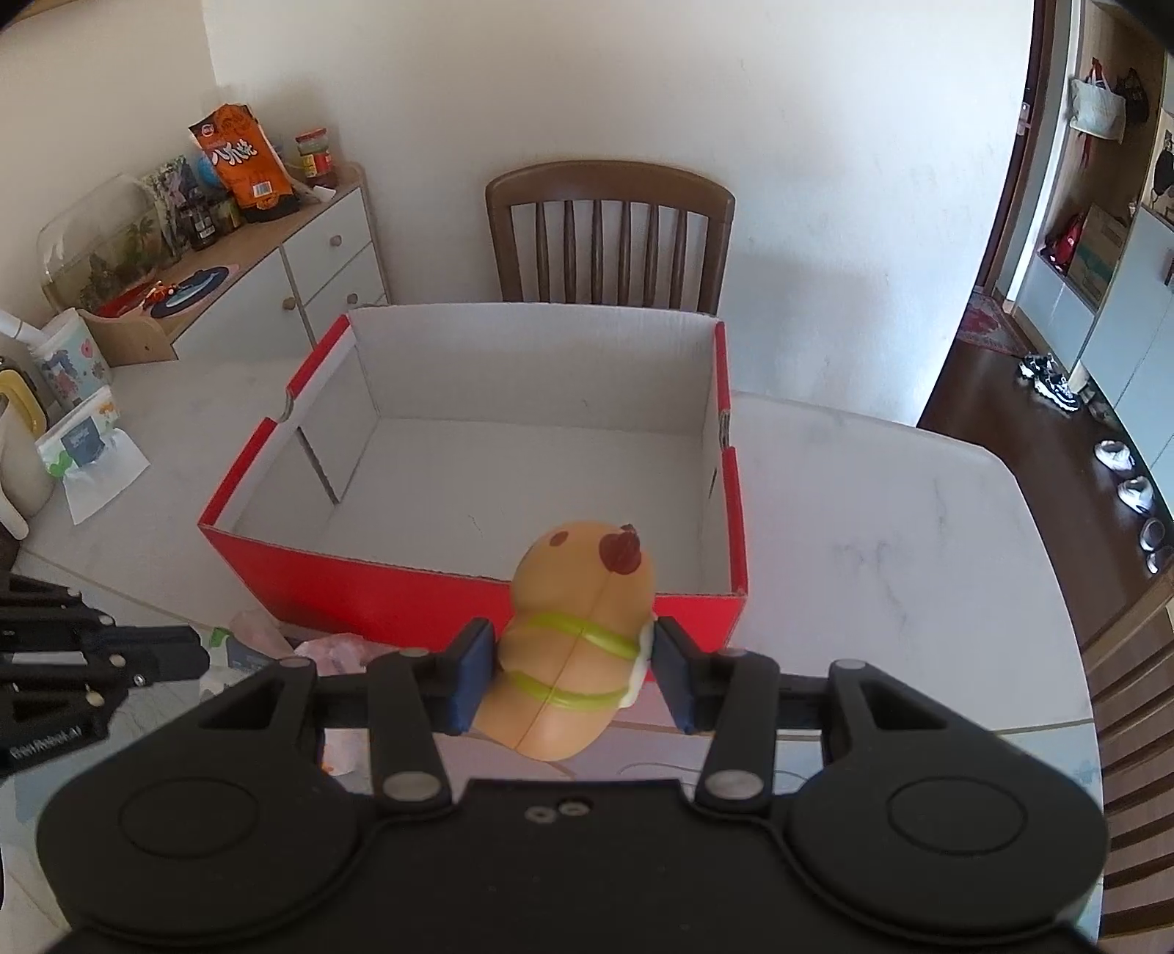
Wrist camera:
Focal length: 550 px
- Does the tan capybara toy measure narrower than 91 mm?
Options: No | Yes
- Yes
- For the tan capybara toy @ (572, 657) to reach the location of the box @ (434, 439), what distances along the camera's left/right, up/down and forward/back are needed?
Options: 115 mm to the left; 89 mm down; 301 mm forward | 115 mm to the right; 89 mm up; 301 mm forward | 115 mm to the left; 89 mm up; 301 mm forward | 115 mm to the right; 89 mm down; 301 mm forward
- 115 mm to the left; 89 mm up; 301 mm forward
